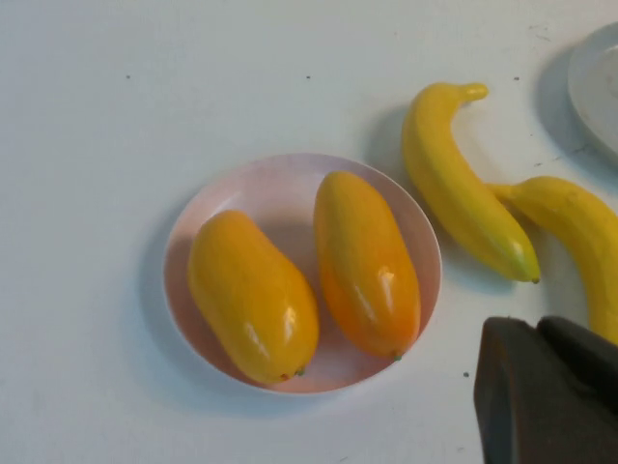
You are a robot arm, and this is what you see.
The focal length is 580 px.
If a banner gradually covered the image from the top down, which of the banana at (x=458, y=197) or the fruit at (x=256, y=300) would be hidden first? the banana
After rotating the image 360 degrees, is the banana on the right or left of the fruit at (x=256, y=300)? right
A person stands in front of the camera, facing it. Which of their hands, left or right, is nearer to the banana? left
